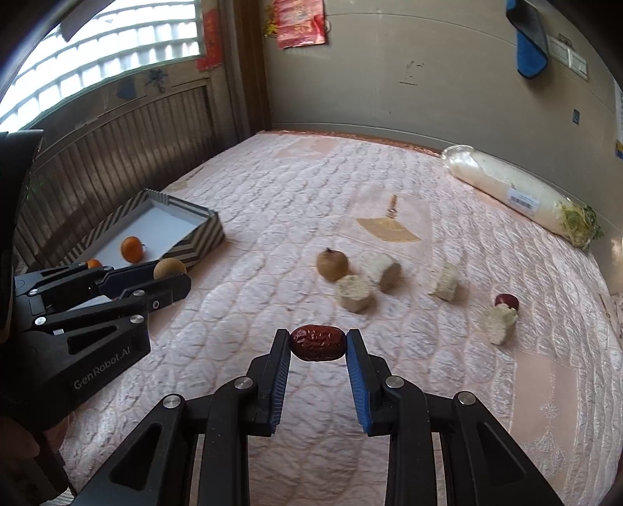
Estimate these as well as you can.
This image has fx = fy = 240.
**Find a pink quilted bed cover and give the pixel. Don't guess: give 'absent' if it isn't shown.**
(272, 233)

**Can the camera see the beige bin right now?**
nope

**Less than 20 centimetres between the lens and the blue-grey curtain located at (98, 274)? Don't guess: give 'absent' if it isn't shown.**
absent

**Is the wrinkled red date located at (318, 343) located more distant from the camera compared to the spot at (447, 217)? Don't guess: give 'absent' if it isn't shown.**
nope

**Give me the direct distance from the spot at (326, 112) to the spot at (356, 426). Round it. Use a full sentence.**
The distance separating the spot at (326, 112) and the spot at (356, 426) is roughly 81 centimetres.

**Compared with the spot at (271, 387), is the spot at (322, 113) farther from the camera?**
yep

